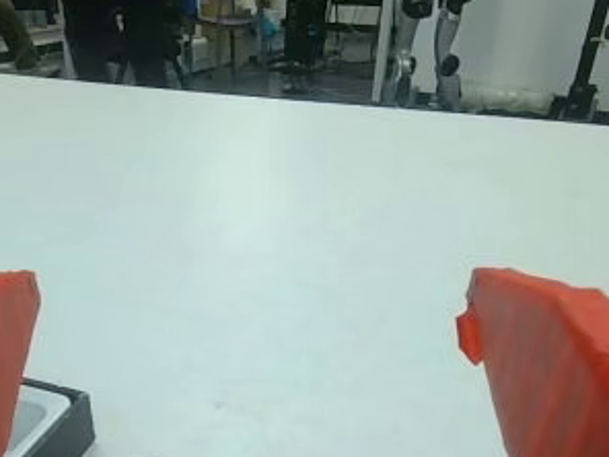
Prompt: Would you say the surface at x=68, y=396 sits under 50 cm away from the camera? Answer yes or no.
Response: Yes.

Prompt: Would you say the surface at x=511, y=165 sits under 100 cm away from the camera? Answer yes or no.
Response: Yes.

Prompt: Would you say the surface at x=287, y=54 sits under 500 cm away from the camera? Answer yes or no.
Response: Yes.

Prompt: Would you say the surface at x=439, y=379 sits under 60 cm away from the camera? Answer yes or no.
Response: Yes.

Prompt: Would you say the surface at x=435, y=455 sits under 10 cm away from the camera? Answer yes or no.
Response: No.

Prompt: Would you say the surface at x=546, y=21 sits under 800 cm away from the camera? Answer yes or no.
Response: Yes.

